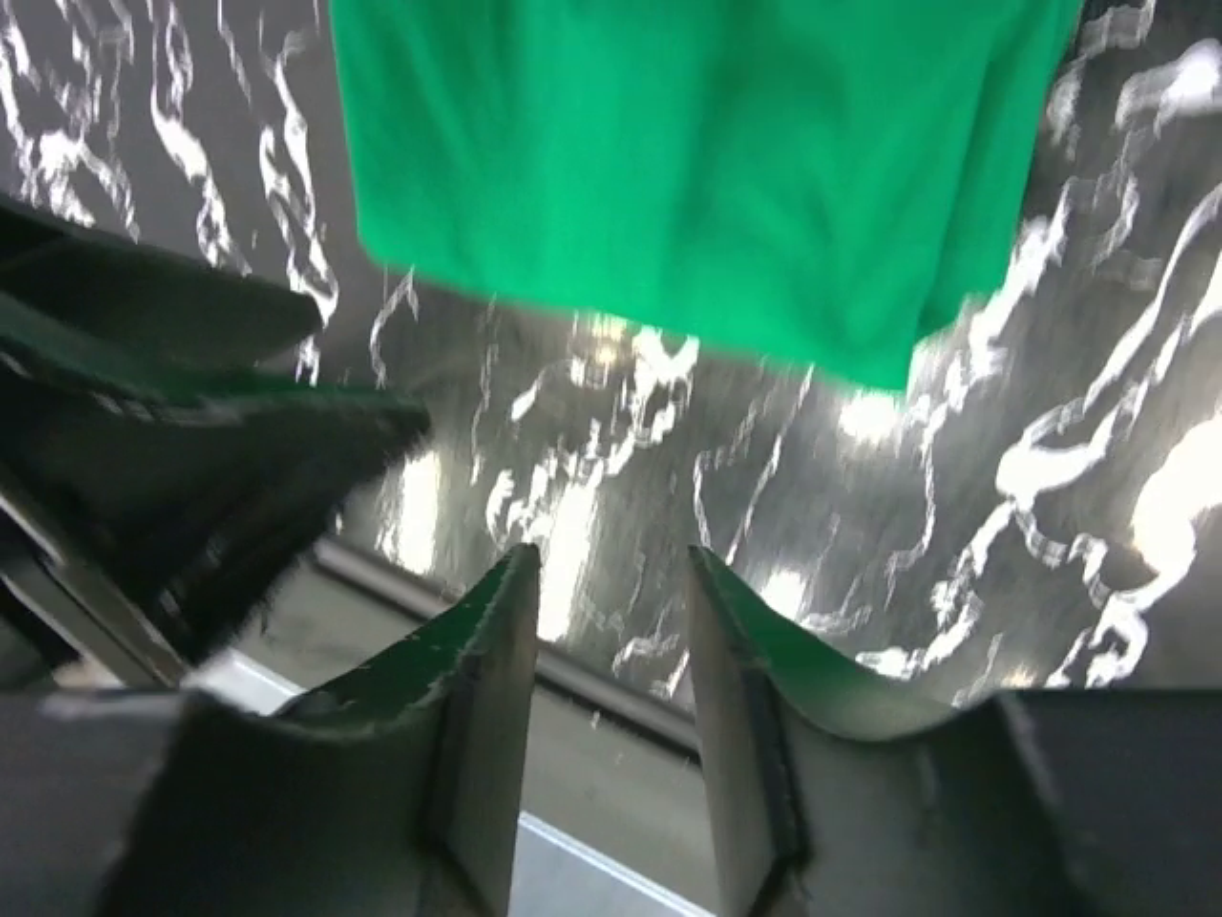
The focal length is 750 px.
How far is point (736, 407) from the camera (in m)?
0.266
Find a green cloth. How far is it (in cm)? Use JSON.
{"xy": [783, 180], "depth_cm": 18.8}
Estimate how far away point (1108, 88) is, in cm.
18.2
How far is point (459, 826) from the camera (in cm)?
7.9
